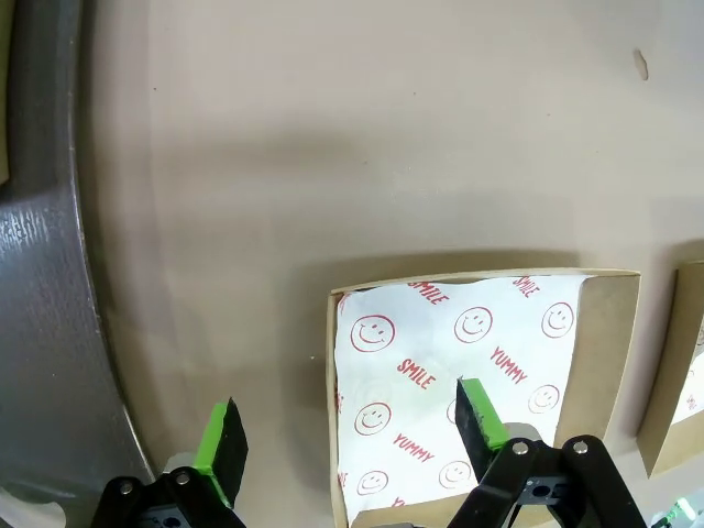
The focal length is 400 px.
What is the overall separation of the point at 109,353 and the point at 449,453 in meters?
0.174

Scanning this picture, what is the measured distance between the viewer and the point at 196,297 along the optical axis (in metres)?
0.157

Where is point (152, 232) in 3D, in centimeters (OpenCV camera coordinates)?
(-8.1, -1.5, 14.9)

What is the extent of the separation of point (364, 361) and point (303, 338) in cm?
2.8

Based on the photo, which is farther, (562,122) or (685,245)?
(685,245)

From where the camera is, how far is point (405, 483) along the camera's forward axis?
18.9cm

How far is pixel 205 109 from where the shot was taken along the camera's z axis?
13.9cm

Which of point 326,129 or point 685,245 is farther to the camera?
point 685,245

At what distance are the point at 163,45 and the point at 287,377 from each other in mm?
151

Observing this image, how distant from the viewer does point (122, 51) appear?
0.129m

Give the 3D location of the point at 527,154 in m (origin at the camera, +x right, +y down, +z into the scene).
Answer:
(0.075, -0.048, 0.153)

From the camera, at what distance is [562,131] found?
0.496ft

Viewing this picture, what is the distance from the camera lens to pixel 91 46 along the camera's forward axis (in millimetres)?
126

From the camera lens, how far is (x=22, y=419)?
0.528 ft

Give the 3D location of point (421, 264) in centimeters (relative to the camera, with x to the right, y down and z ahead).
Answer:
(2.9, -0.2, 16.1)

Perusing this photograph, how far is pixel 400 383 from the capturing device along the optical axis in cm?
17.2

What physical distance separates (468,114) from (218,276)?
12.0 cm

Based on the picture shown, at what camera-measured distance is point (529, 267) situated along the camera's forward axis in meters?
0.165

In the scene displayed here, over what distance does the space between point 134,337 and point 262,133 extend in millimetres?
105

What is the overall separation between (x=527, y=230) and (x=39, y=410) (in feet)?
0.871
